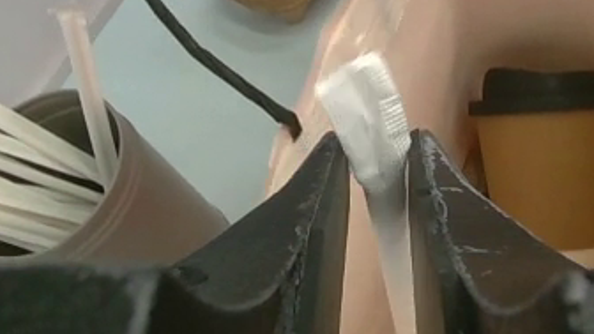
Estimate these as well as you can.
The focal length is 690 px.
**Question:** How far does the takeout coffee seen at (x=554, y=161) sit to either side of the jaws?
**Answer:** right by 0.090 meters

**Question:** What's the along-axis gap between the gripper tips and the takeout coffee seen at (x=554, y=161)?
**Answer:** 0.110 meters

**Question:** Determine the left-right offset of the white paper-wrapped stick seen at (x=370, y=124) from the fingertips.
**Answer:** left by 0.001 meters

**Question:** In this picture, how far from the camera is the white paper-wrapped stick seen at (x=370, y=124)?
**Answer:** 0.138 meters

